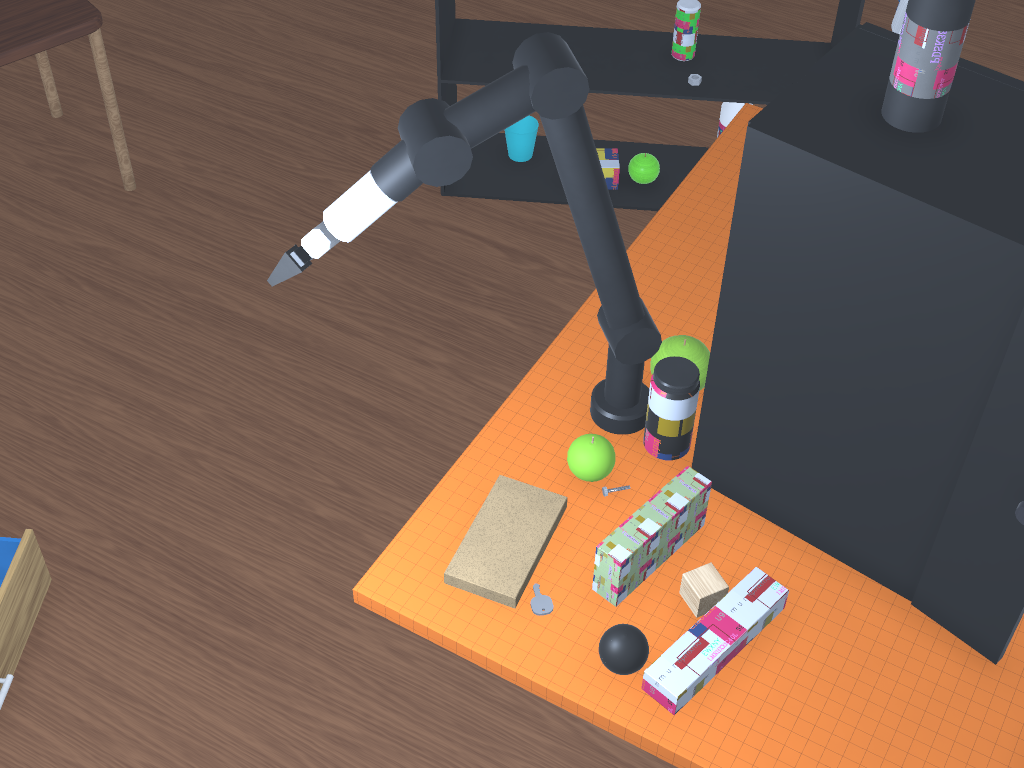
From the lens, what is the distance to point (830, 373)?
59.34 inches

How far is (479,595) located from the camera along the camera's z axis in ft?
5.365

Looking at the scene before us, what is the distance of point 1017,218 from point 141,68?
2853 mm

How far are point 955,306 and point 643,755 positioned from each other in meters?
1.172

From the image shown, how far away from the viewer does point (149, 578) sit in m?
2.506

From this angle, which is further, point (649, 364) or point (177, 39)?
point (177, 39)

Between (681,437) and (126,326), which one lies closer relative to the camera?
(681,437)

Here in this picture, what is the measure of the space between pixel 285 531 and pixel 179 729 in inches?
17.14

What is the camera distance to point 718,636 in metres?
1.557

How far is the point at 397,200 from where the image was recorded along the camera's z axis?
1432mm

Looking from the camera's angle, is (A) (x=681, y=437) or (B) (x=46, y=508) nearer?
(A) (x=681, y=437)

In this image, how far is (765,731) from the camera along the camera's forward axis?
4.976 feet

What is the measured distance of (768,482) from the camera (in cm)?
168.0

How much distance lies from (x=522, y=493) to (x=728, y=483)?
25.9 cm

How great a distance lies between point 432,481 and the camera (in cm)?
267.4

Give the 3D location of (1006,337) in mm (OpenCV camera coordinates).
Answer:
(476, -45, 1330)

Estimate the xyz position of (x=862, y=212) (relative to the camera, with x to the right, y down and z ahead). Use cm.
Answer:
(34.3, -16.8, 135.3)
